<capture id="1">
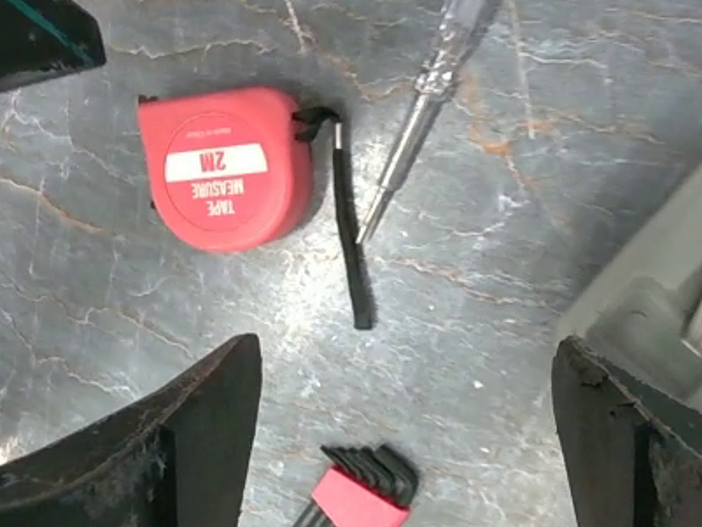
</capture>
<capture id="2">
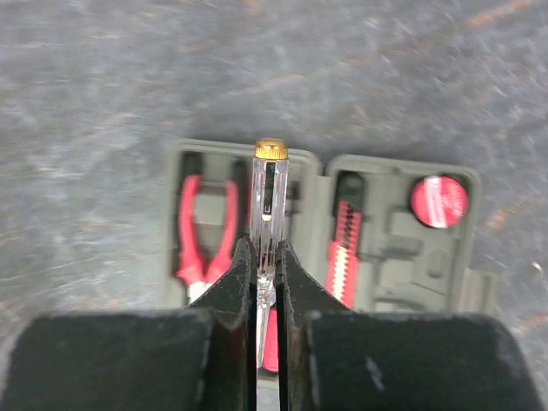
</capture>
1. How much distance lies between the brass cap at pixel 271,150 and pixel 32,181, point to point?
Approx. 28.0 cm
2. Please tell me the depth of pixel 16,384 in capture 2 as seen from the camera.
Approx. 3.0 cm
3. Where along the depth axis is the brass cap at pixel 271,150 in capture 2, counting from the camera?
Approx. 12.0 cm
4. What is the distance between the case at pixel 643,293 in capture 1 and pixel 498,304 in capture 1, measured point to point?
Approx. 5.3 cm
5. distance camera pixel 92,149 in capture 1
Approx. 29.2 cm
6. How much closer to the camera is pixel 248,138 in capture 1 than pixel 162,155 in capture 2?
5.1 cm
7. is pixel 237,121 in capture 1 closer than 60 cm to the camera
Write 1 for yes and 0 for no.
1
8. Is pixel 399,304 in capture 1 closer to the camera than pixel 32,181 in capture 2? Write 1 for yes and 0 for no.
1
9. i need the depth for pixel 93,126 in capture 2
Approx. 29.5 cm
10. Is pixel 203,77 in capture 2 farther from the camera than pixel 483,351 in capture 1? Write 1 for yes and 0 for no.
1
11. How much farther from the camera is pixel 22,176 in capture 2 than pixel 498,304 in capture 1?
5.3 cm
